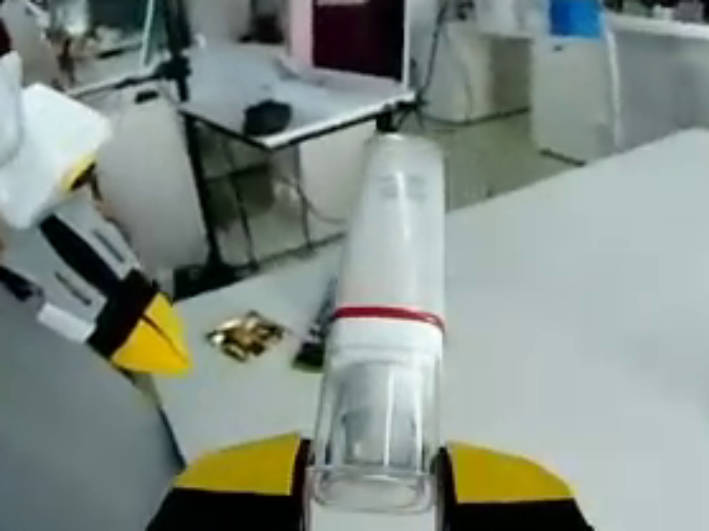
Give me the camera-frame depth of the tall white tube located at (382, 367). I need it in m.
around 0.112 metres
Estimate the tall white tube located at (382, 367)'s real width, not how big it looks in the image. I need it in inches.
around 1.0 inches
